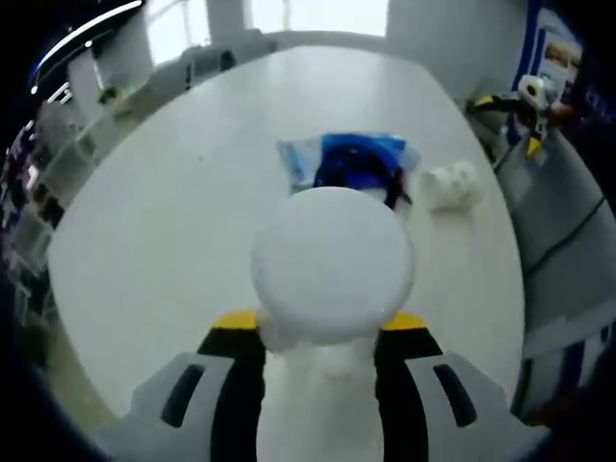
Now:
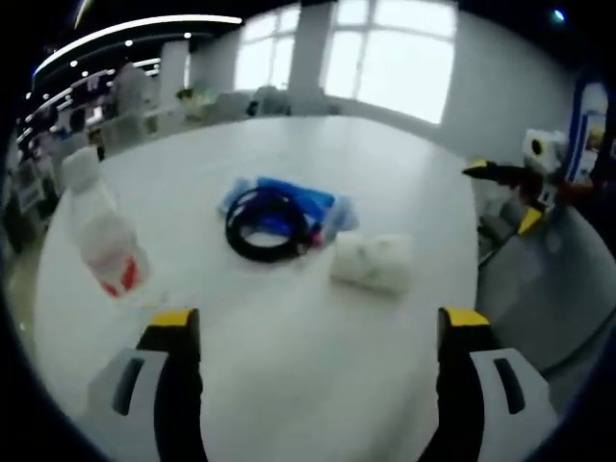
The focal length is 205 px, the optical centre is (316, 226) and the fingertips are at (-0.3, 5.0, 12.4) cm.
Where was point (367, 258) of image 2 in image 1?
[460, 188]
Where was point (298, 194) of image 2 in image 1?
[369, 144]
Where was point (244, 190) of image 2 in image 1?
[303, 154]
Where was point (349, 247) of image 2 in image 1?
[448, 183]
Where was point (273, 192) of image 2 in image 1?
[346, 148]
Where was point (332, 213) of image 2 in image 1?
[405, 154]
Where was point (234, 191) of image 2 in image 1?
[288, 158]
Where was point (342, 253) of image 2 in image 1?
[444, 189]
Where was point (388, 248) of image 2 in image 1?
[467, 175]
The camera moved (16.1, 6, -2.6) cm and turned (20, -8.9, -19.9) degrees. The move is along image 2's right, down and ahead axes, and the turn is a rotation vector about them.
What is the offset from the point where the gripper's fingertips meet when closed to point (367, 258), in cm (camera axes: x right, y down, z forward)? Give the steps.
Match in image 1: (460, 188)
Lens distortion: too large to triangulate
Estimated depth ≈ 20.5 cm
Right of the camera ≈ 5.3 cm
Down from the camera ≈ 3.4 cm
From the fingertips = (right, down, depth) - fingertips = (5.3, 3.4, 20.5) - (-0.3, 5.0, 12.4) = (5.6, -1.6, 8.1) cm
Is that point where the fingertips would close? no
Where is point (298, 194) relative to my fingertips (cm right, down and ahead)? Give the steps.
Match in image 1: (369, 144)
Lens distortion: small
Without the rotation = (369, 144) rotated by (-20, 8.9, 19.9) degrees = (413, 244)
Disparity in x = 413 - 298 = 115 px
Pixels from centre = 413 - 316 = 97 px
Depth = (focal length × move right - pixels from centre × move ahead) / disparity = (205 × 16.1 - 97 × (-2.6)) / 115 = (3300.5 - (-252.2)) / 115 = 3552.7 / 115 = 30.9 cm
Right of the camera = (x - centre x) × depth / focal length = (298 - 316) × 30.9 / 205 = -2.7 cm
Down from the camera = (y - centre y) × depth / focal length = (194 - 226) × 30.9 / 205 = -4.8 cm
From the fingertips = (right, down, depth) - fingertips = (-2.7, -4.8, 30.9) - (-0.3, 5.0, 12.4) = (-2.4, -9.8, 18.5) cm
Is that point where the fingertips would close? no
